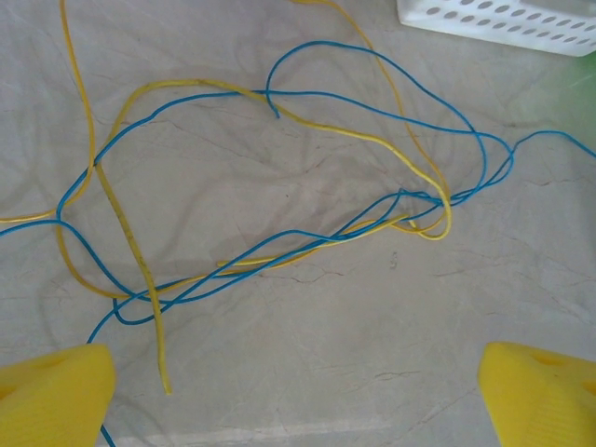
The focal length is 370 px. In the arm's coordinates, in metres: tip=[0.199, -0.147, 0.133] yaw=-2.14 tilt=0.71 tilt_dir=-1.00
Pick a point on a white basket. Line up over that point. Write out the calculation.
White basket: pixel (560, 27)
Going straight down, the gripper lands at: (221, 325)
Error right in the image ≈ 0.237 m
Error up in the image ≈ 0.211 m
Image right, in the arm's axes = (cos(yaw), sin(yaw)) = (cos(-2.14), sin(-2.14)) = (-0.539, -0.842)
Image up, in the arm's axes = (-sin(yaw), cos(yaw)) = (0.842, -0.539)
Move = error right · image right + error up · image up = 0.237 · (-0.539, -0.842) + 0.211 · (0.842, -0.539) = (0.050, -0.313) m
Target = tip + move = (0.199, -0.147) + (0.050, -0.313) = (0.249, -0.460) m
Distance to move = √(0.050² + (-0.313)²) = 0.317 m
Already lined up (within 0.02 m)? 0.317 ≥ 0.02, so no
